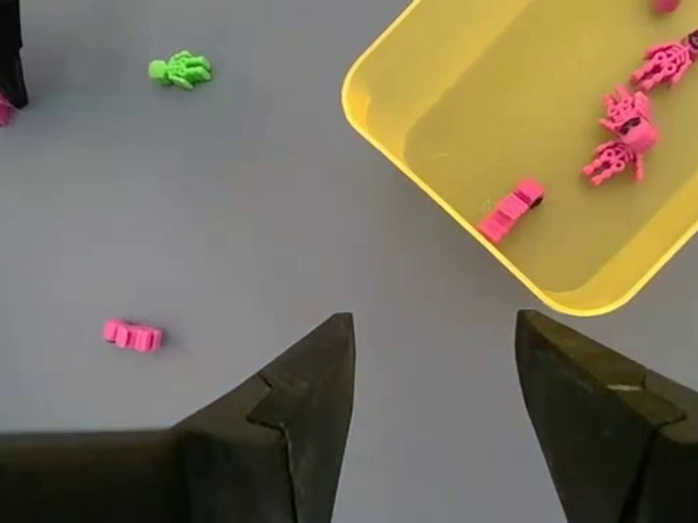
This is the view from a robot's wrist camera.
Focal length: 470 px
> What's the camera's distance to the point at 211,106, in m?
0.275 m.
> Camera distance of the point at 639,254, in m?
0.173 m.
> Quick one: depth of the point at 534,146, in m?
0.214 m.
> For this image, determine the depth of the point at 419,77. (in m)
0.208 m.
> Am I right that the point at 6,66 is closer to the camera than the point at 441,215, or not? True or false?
False.
